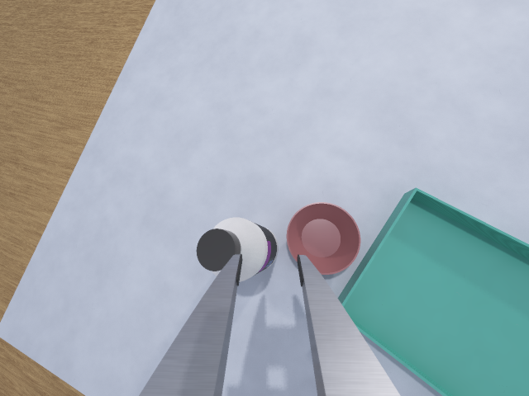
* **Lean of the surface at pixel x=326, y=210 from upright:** 32°
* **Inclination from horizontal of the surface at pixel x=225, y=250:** 0°
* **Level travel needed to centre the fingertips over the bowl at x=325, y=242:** 41 mm
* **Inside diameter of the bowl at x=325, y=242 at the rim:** 78 mm
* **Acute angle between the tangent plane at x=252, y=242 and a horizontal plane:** 58°
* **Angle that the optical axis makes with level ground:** 72°
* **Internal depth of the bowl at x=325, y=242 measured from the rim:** 24 mm
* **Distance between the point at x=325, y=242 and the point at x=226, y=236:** 148 mm
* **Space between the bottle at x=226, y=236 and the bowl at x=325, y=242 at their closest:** 14 mm
